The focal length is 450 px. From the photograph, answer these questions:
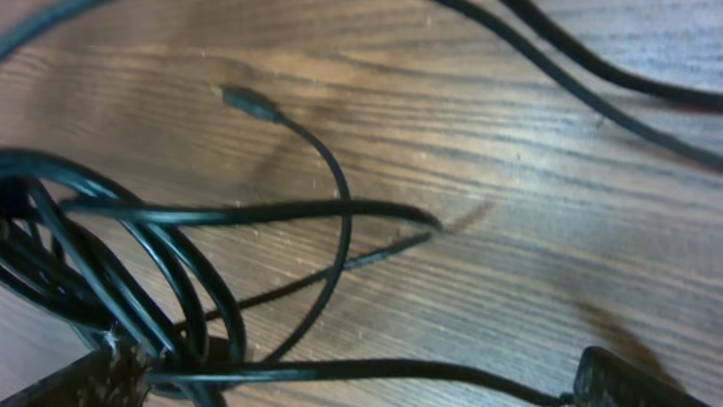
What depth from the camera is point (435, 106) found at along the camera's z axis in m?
0.190

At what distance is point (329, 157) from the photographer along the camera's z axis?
0.218 m

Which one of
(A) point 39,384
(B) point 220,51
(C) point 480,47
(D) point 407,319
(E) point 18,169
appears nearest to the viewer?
(A) point 39,384

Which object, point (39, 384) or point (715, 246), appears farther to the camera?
point (715, 246)

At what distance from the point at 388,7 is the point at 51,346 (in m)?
0.380

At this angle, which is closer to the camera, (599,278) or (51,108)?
(599,278)

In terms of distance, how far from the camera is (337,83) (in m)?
0.213

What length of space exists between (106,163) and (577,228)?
0.296m

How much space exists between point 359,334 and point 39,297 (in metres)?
0.132

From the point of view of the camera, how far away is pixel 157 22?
0.272 m

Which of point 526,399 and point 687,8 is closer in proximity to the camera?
point 687,8

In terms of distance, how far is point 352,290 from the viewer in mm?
218

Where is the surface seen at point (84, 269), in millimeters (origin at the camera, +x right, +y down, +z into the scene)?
(-72, 17, 116)

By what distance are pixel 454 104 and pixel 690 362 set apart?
0.127 m

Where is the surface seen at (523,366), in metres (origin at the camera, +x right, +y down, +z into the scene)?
(0.066, 0.066, 0.181)

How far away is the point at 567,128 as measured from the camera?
166 mm

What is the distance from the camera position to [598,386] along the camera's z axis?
8.7cm

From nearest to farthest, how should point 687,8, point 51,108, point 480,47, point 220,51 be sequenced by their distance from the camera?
point 687,8, point 480,47, point 220,51, point 51,108

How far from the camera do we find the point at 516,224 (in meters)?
0.178

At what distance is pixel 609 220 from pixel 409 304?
90 mm

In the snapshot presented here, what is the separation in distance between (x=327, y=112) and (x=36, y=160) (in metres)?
0.130

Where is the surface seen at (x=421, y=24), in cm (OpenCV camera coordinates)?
(2.6, -7.6, 19.0)

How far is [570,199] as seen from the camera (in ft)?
0.548
